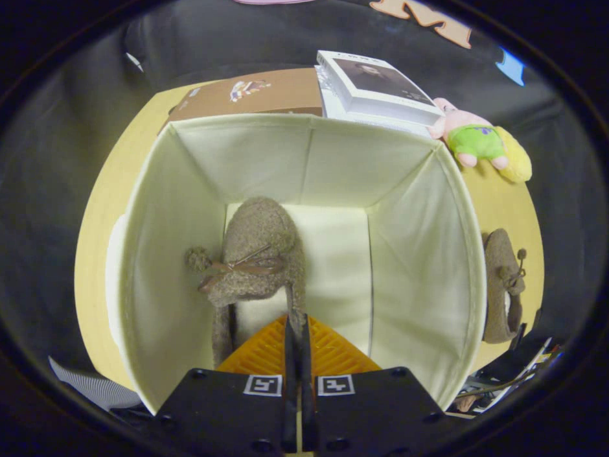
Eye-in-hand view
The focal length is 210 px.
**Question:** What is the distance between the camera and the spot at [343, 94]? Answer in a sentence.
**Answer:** The distance between the camera and the spot at [343, 94] comes out to 25.2 centimeters.

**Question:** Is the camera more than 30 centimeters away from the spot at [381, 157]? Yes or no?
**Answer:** No.

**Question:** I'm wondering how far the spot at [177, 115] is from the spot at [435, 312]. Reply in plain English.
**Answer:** Straight-line distance, the spot at [435, 312] to the spot at [177, 115]: 46.3 centimeters.

